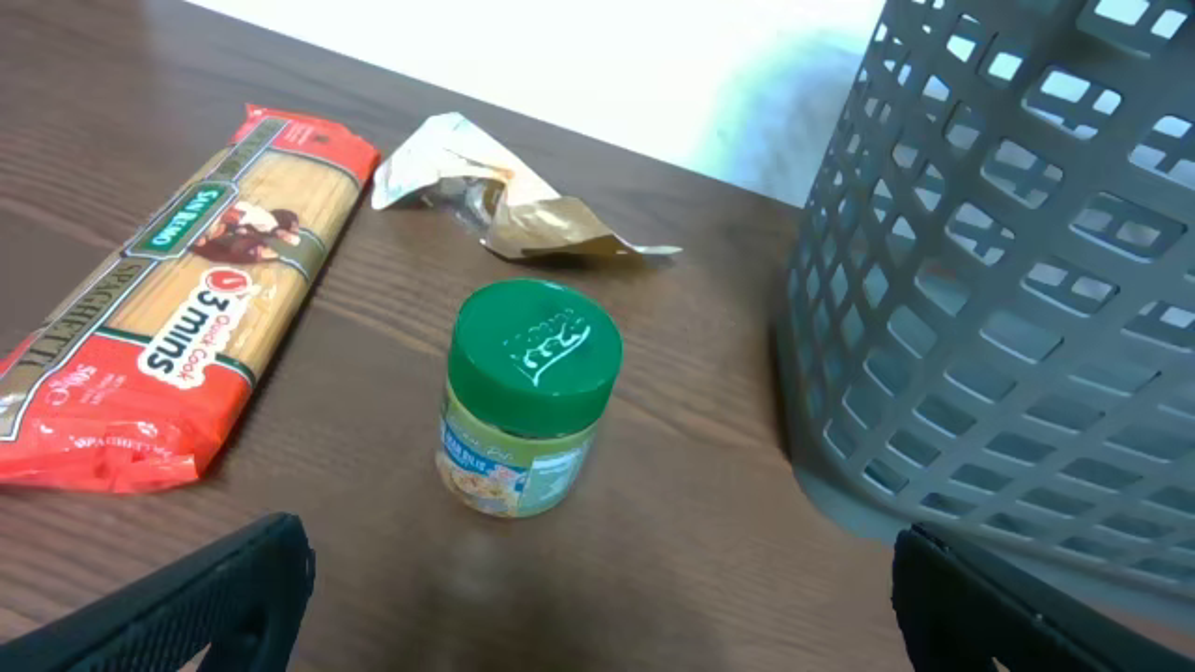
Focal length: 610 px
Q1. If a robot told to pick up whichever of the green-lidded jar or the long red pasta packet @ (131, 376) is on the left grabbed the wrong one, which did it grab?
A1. the green-lidded jar

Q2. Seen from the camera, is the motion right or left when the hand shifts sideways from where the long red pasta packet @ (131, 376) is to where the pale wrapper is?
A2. right

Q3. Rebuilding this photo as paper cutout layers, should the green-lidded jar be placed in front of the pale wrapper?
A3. yes

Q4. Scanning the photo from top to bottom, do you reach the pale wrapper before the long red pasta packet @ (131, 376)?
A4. yes

